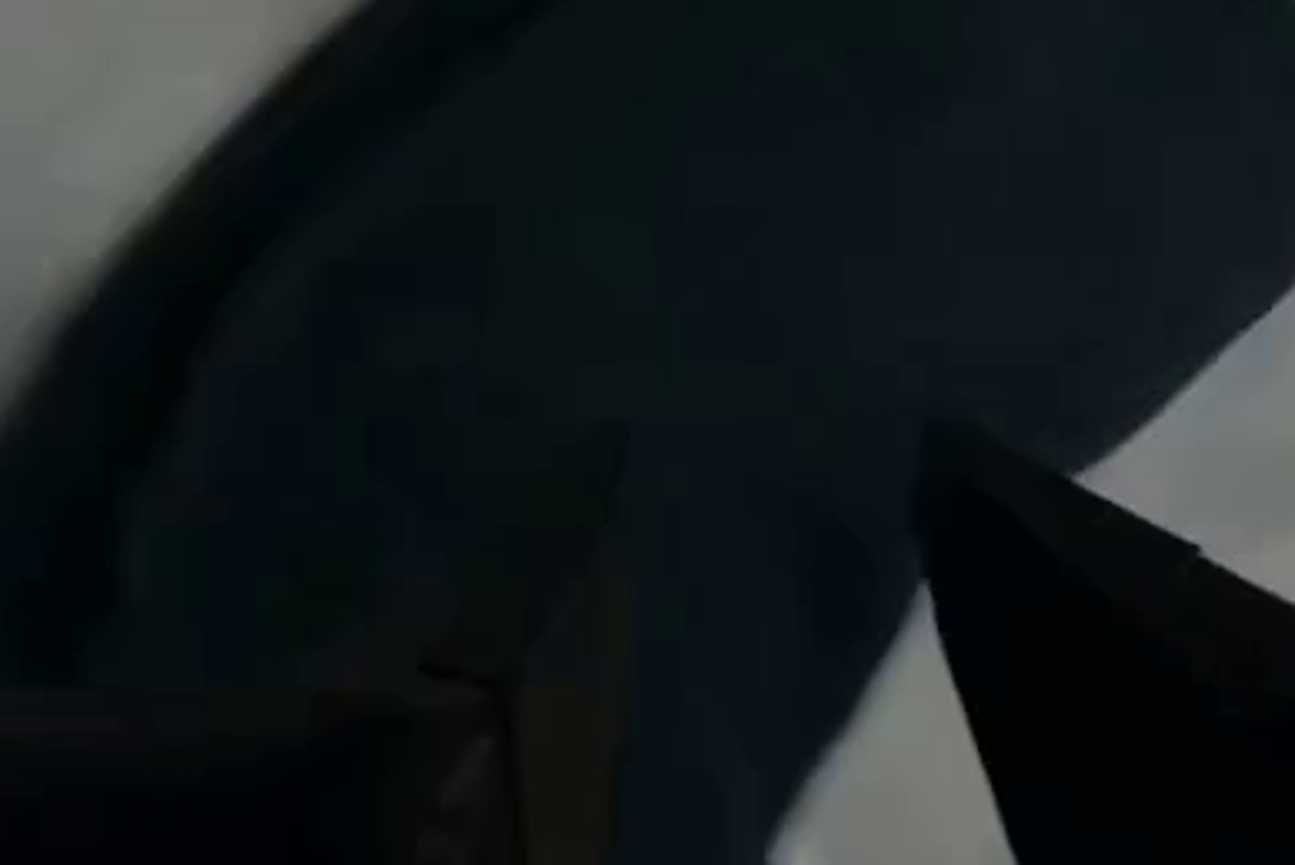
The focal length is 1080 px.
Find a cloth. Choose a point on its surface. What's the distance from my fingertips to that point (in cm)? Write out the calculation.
Where the fingertips would meet: pixel (793, 471), depth ≈ 11.0 cm
Cloth: pixel (836, 168), depth ≈ 21.3 cm
Forward = object depth - fingertip depth = 21.3 - 11.0 = 10.3 cm
Right of the fingertips ≈ 1.8 cm
Down from the fingertips ≈ -4.1 cm
Distance = sqrt(forward^2 + right^2 + down^2) = sqrt(10.3^2 + 1.8^2 + (-4.1)^2) = 11.2 cm
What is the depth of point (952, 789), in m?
0.246
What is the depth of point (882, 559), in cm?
21.6
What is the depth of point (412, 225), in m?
0.182
